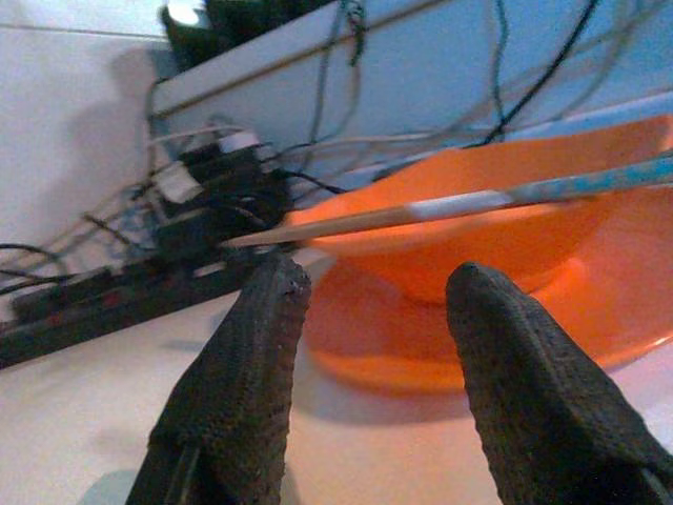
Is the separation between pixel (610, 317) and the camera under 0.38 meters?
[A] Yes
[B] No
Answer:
A
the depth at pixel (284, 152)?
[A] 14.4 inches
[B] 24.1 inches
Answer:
B
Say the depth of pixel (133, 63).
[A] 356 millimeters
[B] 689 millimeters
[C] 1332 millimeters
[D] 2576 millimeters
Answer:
B
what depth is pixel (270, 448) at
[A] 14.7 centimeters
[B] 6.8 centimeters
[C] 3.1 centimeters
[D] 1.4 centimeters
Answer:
B
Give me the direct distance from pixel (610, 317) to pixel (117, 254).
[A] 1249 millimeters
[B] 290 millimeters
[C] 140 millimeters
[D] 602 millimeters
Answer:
D
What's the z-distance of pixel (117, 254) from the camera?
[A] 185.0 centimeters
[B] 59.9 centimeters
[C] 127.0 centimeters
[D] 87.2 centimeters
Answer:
B
